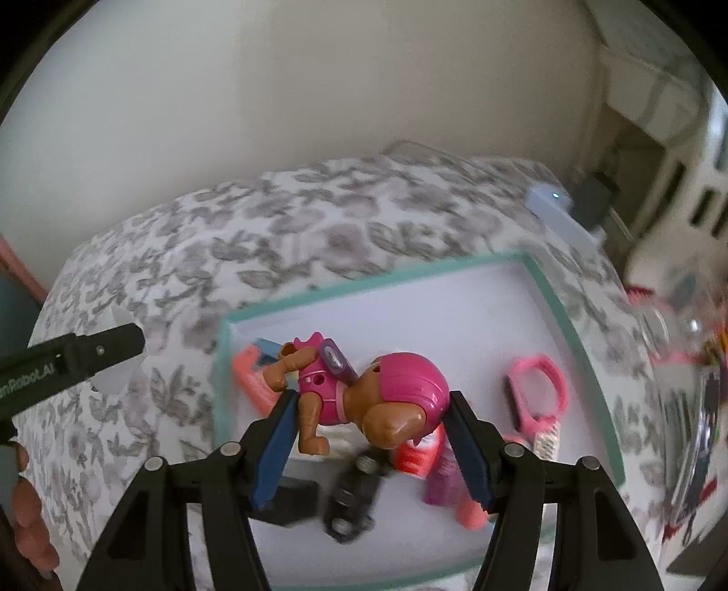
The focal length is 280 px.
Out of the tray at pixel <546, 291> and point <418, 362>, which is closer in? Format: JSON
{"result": "point <418, 362>"}
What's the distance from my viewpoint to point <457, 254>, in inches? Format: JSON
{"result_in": 10.9}
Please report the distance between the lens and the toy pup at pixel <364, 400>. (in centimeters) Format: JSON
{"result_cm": 10.2}
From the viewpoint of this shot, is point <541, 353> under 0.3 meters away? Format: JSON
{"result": true}
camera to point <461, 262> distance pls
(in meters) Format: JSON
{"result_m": 0.236}
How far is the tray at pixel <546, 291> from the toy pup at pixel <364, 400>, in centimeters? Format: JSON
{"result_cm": 20.8}
